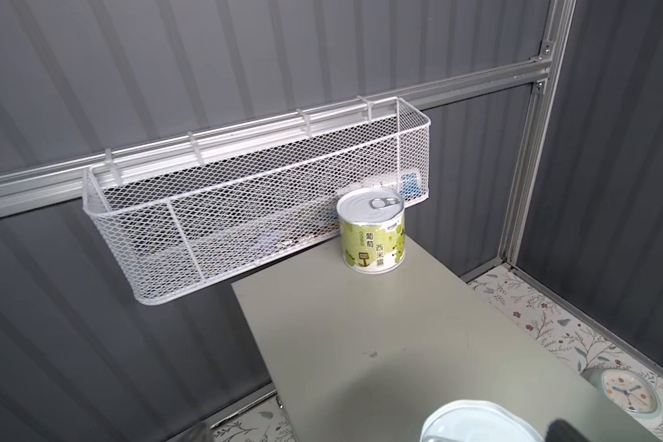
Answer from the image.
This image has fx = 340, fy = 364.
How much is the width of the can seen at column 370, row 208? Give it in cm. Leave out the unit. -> 6.7
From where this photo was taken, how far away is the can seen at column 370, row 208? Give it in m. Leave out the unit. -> 0.362
